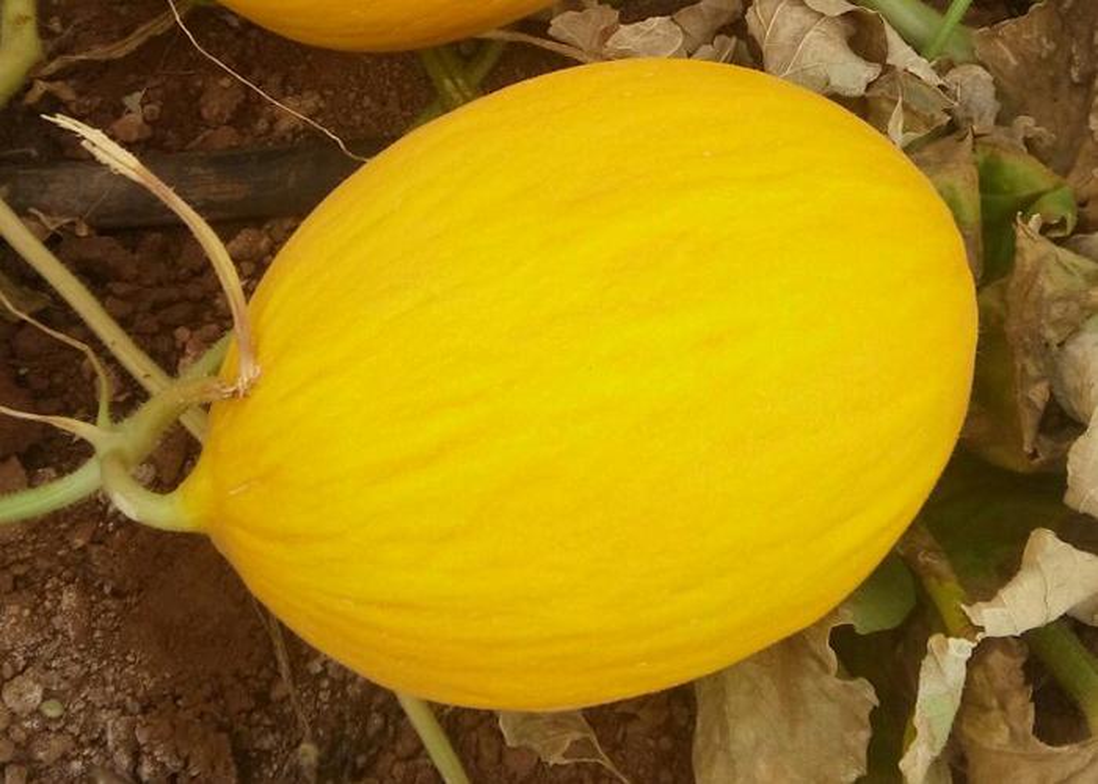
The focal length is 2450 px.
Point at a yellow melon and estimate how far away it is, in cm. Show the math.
Position in the image: (593, 386)
Edge pixels: (223, 549), (951, 229)
Span in the image = √((951 − 223)² + (549 − 229)²) = 795 px
Actual span ≈ 22.0 cm
Distance = focal length × actual span ÷ span in the image = 2450 × 22.0 ÷ 795 = 67.8 cm
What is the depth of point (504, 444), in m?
0.663
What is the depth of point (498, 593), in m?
0.674
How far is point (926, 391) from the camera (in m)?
0.698
